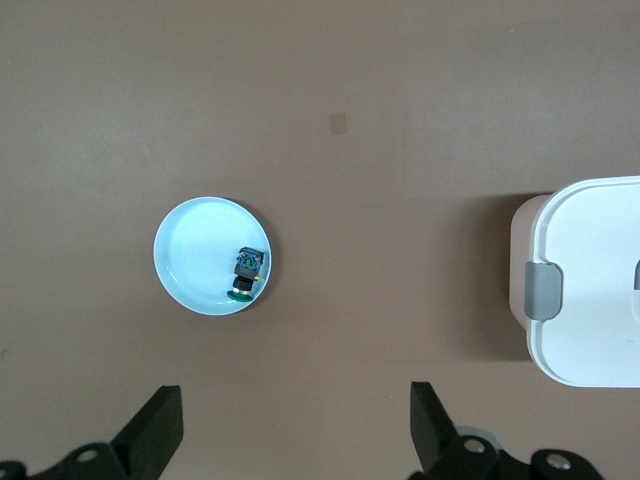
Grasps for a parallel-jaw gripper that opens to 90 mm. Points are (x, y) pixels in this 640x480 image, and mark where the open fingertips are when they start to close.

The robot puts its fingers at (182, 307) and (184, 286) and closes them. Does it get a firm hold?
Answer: No

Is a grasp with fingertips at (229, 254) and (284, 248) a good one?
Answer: Yes

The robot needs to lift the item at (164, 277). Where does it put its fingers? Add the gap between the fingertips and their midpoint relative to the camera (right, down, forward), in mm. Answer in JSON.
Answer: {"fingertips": [[228, 280], [246, 312]], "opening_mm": 58, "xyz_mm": [-135, 82, 609]}

